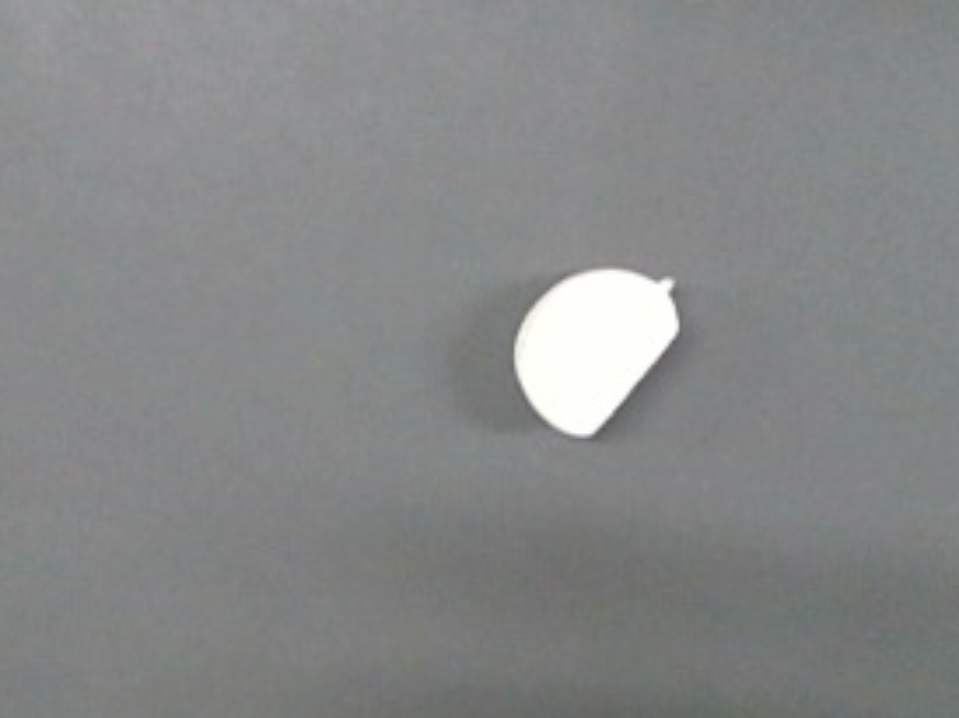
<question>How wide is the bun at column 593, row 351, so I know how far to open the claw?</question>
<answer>approx. 6.3 centimeters</answer>
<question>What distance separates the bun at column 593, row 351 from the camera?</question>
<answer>approx. 48.6 centimeters</answer>
